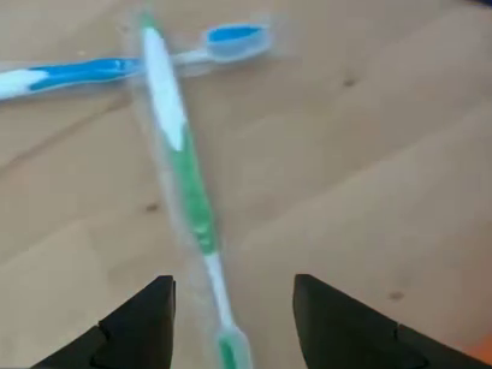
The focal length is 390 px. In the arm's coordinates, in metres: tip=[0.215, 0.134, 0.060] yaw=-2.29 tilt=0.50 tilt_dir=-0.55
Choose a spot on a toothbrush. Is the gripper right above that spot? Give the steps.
Toothbrush: at (172, 125)
Going straight down, the gripper lands at: (232, 284)
Error right in the picture: about -0.026 m
Error up in the picture: about 0.072 m
Picture right, in the arm's axes = (cos(yaw), sin(yaw)) = (cos(-2.29), sin(-2.29)) = (-0.659, -0.752)
Picture up, in the arm's axes = (-sin(yaw), cos(yaw)) = (0.752, -0.659)
Move = error right * picture right + error up * picture up = -0.026 * (-0.659, -0.752) + 0.072 * (0.752, -0.659) = (0.071, -0.028) m
Target = tip + move = (0.215, 0.134) + (0.071, -0.028) = (0.286, 0.106) m
Distance to move = sqrt(0.071^2 + (-0.028)^2) = 0.076 m
Lined up (within 0.02 m)? 0.076 >= 0.02, so no
